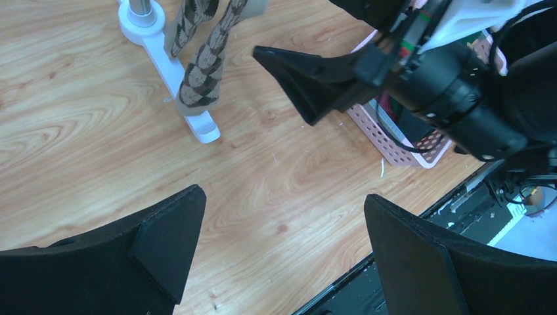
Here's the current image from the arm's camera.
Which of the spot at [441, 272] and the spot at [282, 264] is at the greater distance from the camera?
The spot at [282, 264].

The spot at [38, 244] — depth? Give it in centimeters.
32.6cm.

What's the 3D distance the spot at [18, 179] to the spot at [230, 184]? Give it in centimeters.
24.8cm.

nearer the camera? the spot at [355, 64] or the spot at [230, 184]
The spot at [355, 64].

